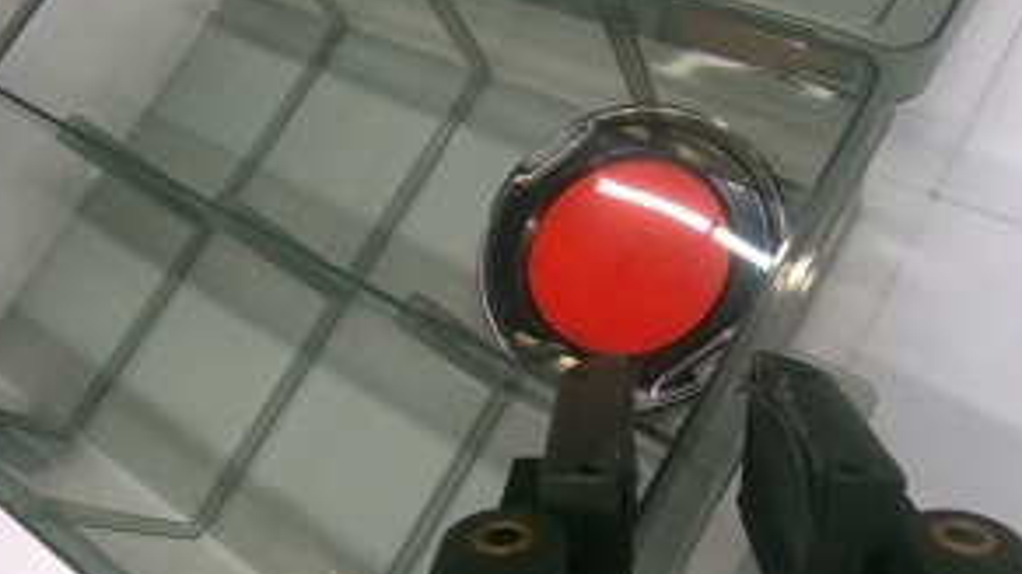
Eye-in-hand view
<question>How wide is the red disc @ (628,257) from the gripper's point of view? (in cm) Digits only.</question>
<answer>3.9</answer>
